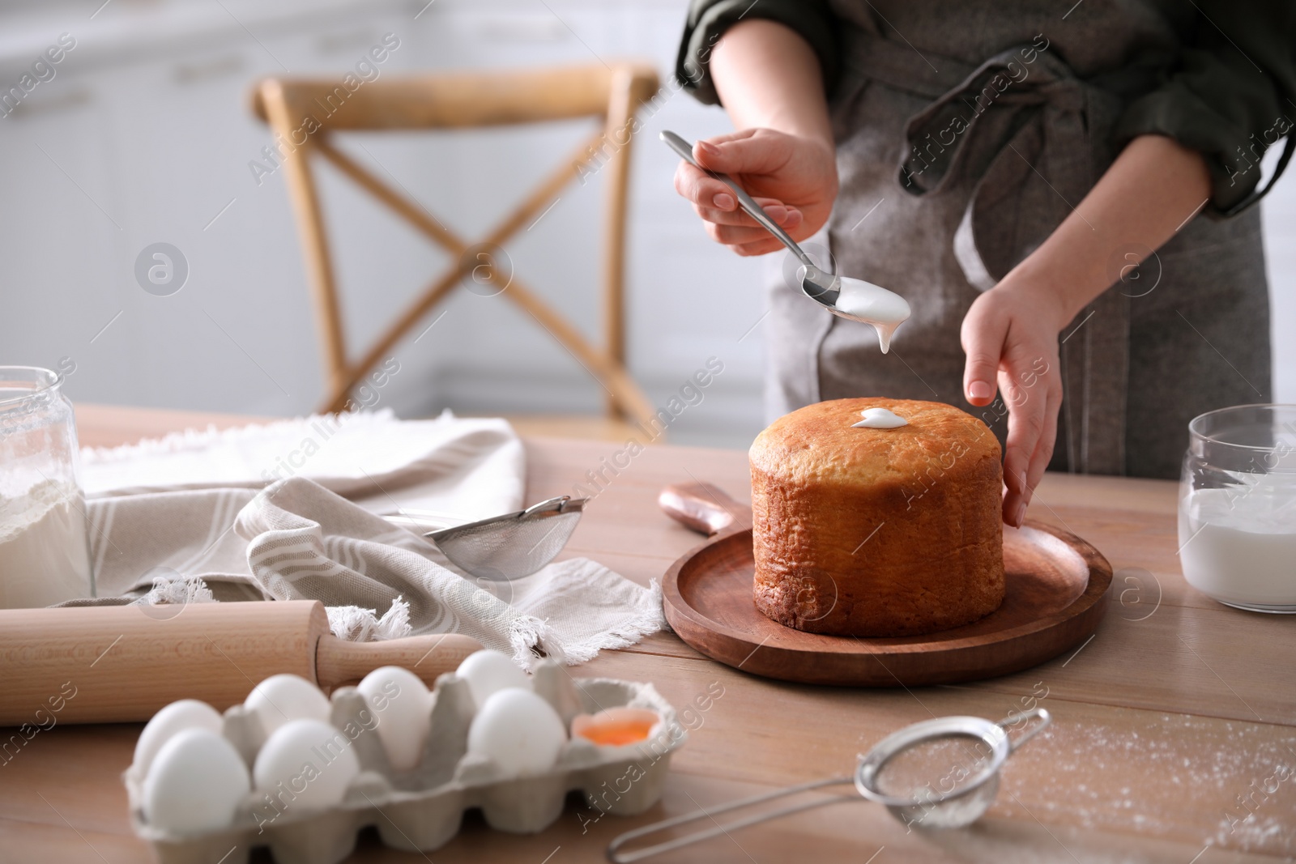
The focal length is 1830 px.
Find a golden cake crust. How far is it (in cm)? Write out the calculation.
Position in the image: (876, 520)
Endpoints: (755, 517), (1001, 522)
Size in the image = sqrt((1001 - 755)**2 + (522 - 517)**2) = 246 px
Actual size ~ 13.5 cm
Depth = focal length * actual size / size in the image = 1830 * 13.5 / 246 = 100.4 cm
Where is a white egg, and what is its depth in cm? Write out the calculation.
Position in the image: (194, 784)
Endpoints: (155, 827), (231, 744)
Size in the image = sqrt((231 - 155)**2 + (827 - 744)**2) = 113 px
Actual size ~ 4.9 cm
Depth = focal length * actual size / size in the image = 1830 * 4.9 / 113 = 79.4 cm
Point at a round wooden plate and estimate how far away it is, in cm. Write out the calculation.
Position in the image: (907, 661)
Endpoints: (674, 626), (1106, 610)
Size in the image = sqrt((1106 - 674)**2 + (626 - 610)**2) = 432 px
Actual size ~ 23.4 cm
Depth = focal length * actual size / size in the image = 1830 * 23.4 / 432 = 99.1 cm
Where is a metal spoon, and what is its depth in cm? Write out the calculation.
Position in the image: (809, 272)
Endpoints: (661, 135), (894, 329)
Size in the image = sqrt((894 - 661)**2 + (329 - 135)**2) = 303 px
Actual size ~ 18.2 cm
Depth = focal length * actual size / size in the image = 1830 * 18.2 / 303 = 109.9 cm
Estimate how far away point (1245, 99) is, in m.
1.200
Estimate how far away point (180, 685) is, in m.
0.922
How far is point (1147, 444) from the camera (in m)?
1.368
